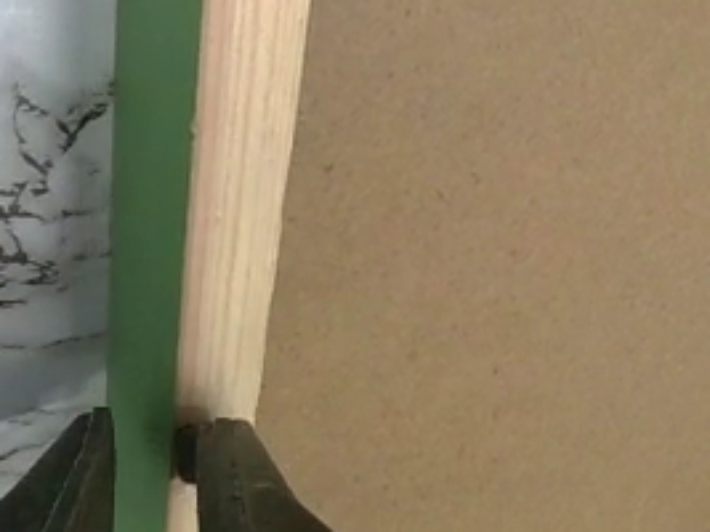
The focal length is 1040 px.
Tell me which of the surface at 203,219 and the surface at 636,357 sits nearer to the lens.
the surface at 203,219
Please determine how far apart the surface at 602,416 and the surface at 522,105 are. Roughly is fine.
approximately 105 millimetres
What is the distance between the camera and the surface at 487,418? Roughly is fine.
approximately 228 millimetres
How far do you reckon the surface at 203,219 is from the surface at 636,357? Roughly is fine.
approximately 155 millimetres
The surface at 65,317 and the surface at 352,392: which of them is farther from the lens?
the surface at 352,392
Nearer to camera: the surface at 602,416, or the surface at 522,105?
the surface at 522,105
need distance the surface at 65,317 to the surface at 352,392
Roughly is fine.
approximately 65 millimetres
